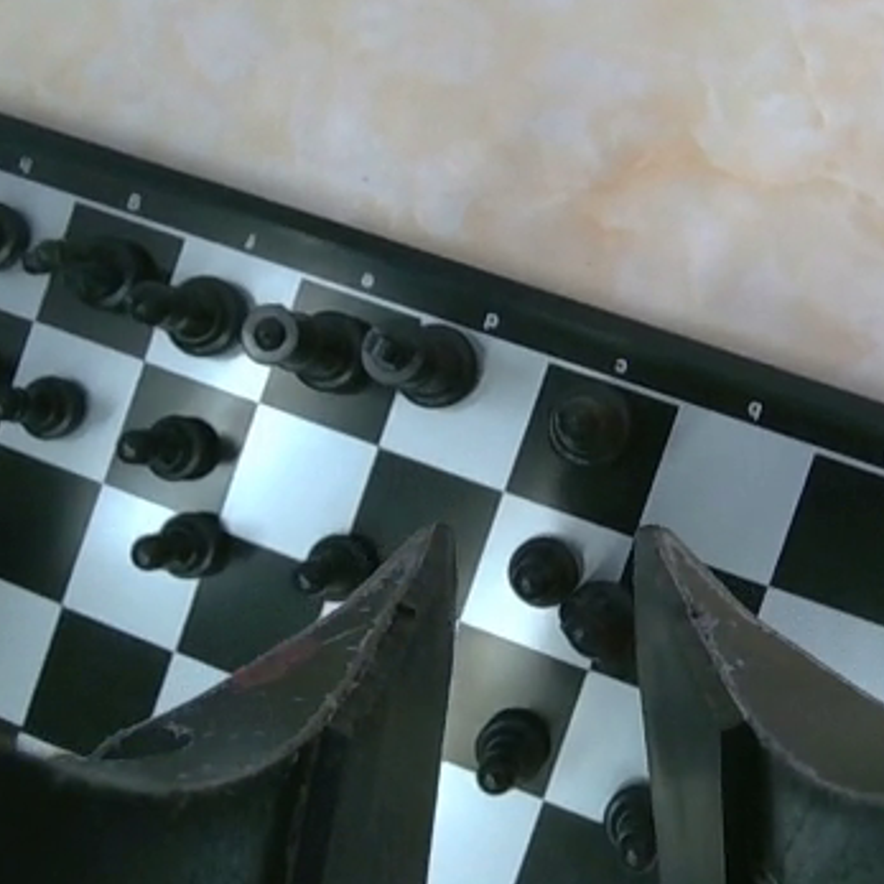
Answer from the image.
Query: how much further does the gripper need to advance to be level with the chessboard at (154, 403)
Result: 77 millimeters forward.
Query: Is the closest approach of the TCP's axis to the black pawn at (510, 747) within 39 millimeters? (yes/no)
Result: no
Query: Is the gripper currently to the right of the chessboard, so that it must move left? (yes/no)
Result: yes
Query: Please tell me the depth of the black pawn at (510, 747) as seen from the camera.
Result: About 220 millimeters from the camera.
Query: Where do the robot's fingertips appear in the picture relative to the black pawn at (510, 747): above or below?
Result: In the picture, the robot's fingertips are above the black pawn at (510, 747).
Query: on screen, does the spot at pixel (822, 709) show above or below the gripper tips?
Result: In the picture, the spot at pixel (822, 709) is below the gripper tips.
